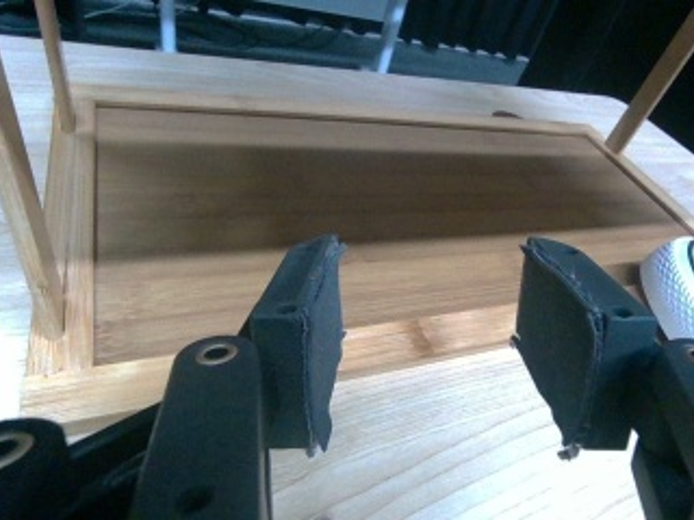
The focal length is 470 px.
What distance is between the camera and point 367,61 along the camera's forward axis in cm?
196.3

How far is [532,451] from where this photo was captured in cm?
20.1

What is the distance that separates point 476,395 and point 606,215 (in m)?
0.223

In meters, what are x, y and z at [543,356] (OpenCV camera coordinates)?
(0.040, 0.019, 0.092)

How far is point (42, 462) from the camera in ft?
0.180

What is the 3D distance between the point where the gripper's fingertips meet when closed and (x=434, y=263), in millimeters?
160

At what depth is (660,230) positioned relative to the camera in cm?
35.8

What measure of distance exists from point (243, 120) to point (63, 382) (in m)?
0.212

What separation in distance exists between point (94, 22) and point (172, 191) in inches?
67.97

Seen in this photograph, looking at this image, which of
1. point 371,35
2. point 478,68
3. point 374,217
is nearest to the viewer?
point 374,217

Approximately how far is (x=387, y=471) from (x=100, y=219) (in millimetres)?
177

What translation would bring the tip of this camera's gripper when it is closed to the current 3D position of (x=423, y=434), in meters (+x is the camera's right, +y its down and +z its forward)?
(0.013, 0.066, 0.085)

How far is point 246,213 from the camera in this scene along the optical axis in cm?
26.4

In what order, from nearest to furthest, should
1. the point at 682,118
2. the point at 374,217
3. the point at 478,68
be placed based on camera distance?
the point at 374,217
the point at 682,118
the point at 478,68

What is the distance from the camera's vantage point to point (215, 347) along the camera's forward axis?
74 mm

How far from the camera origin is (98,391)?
174 mm

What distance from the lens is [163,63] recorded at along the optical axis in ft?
1.222

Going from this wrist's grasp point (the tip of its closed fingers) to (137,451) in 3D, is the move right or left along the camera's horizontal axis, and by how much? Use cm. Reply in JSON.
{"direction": "left", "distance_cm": 4.9}

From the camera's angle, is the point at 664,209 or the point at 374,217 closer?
the point at 374,217

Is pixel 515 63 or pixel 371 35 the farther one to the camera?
pixel 515 63

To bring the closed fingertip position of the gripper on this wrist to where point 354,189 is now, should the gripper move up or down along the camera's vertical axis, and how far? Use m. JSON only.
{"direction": "up", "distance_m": 0.053}

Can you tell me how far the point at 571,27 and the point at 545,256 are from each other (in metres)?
1.786

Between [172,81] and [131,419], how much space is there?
1.112ft

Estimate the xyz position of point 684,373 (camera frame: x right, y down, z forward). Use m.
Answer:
(0.046, 0.016, 0.060)

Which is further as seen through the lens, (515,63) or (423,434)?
(515,63)

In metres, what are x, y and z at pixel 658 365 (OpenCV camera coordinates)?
(0.046, 0.016, 0.066)

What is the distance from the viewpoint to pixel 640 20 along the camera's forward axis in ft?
4.107
